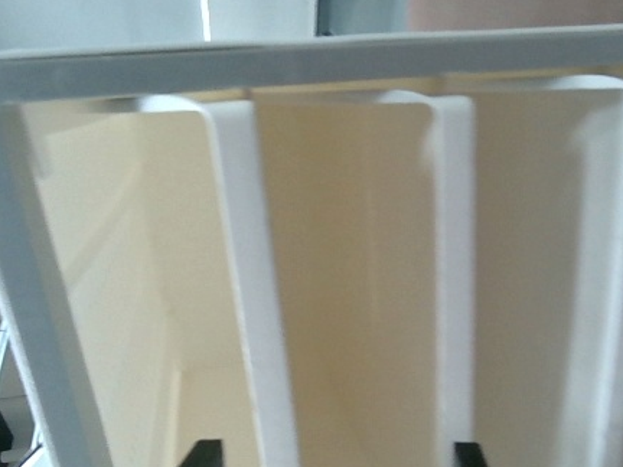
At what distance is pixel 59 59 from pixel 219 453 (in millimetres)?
110

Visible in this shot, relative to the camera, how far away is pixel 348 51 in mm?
162

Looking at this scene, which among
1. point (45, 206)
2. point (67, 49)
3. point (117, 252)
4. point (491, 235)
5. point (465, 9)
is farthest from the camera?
point (465, 9)

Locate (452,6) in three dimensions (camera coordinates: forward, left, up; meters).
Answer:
(0.512, -0.129, 0.206)

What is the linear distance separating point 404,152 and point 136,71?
98mm

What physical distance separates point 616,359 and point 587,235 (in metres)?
0.049

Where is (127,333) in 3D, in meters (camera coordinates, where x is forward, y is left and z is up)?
(0.293, 0.093, -0.052)

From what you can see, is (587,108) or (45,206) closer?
(45,206)

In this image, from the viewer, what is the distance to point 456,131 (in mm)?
171

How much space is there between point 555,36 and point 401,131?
61 millimetres

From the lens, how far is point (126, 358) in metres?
0.276

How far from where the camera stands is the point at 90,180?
249 millimetres

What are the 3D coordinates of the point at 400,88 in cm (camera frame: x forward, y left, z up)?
(18.3, -2.9, 4.7)

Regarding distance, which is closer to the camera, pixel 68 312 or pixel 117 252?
pixel 68 312

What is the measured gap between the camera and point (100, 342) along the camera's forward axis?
217 mm

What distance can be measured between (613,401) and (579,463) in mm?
41

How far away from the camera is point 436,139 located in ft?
0.569

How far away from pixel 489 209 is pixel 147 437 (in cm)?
21.5

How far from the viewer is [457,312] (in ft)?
0.613

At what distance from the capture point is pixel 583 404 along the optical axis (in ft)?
0.721

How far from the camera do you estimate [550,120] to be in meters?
0.223

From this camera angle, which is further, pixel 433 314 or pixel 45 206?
pixel 433 314

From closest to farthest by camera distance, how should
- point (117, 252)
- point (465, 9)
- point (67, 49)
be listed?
point (67, 49), point (117, 252), point (465, 9)
